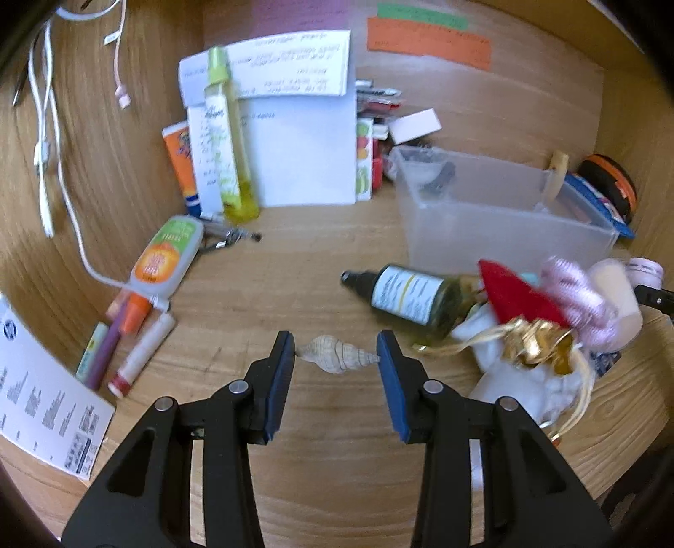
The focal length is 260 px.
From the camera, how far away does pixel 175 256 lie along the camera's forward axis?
218mm

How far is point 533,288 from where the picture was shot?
0.121 meters

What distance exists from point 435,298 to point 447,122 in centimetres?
36.0

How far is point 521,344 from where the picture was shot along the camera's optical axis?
10.6 cm

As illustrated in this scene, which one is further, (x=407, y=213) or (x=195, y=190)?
(x=195, y=190)

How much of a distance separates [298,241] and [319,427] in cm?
18.6

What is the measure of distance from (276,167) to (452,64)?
32.6 centimetres

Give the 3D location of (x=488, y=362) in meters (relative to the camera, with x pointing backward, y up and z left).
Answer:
(-0.128, -0.052, -0.087)

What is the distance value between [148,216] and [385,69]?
387mm

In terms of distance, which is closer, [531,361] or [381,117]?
[531,361]

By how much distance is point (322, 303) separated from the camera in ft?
0.674

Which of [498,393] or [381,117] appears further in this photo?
[381,117]

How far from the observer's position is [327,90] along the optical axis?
0.197m

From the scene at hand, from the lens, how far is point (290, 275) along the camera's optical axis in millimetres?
231

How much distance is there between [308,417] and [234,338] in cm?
8.3

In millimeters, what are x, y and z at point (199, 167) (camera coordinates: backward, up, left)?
(-279, 136, 178)

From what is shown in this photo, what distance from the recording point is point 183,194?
0.964 ft

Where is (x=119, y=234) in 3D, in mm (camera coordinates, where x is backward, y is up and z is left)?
(-192, 40, 223)

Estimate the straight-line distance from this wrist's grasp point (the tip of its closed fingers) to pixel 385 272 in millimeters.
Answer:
63

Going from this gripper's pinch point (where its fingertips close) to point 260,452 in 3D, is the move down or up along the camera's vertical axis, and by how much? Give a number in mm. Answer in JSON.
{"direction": "down", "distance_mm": 69}

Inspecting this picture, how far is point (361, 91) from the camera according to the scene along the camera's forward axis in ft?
0.899

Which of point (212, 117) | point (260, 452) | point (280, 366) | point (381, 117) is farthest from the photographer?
point (381, 117)

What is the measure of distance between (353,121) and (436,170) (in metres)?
0.129

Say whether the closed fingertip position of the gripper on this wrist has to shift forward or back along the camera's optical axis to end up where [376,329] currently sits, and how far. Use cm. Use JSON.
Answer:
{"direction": "forward", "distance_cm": 5.5}

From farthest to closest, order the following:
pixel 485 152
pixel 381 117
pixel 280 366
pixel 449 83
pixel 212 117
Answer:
pixel 485 152 → pixel 449 83 → pixel 381 117 → pixel 212 117 → pixel 280 366

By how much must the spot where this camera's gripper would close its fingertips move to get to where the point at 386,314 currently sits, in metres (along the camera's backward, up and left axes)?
(-0.038, 0.008, -0.032)

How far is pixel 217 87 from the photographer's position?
7.63 inches
